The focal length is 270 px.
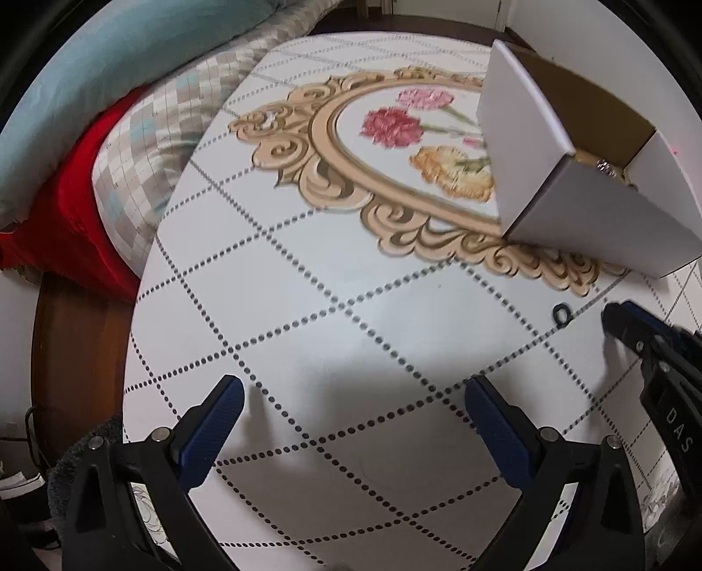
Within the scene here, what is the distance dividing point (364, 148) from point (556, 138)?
4.69 inches

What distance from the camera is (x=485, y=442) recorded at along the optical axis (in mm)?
85

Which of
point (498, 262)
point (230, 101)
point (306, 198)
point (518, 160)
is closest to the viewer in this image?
point (518, 160)

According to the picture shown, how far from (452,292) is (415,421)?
0.065 m

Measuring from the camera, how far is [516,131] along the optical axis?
3.90 inches

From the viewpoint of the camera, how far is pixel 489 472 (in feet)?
0.332

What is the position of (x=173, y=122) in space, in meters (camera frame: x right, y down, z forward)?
(-0.192, -0.188, 0.192)

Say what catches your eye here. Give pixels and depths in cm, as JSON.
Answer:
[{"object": "gold floral medallion", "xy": [334, 145], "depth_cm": 15.8}, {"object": "box", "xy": [571, 193], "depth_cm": 8.0}]

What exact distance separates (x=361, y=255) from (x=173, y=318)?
0.118 meters

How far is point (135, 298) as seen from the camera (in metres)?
0.300

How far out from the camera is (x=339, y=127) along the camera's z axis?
163 mm

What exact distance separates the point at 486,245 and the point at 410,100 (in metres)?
0.135

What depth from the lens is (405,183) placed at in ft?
0.477

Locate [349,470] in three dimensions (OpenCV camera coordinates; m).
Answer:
(-0.002, 0.082, 0.109)

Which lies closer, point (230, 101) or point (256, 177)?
point (256, 177)

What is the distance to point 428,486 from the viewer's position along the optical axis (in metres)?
0.103

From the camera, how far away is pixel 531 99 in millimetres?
75

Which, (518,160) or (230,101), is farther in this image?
(230,101)
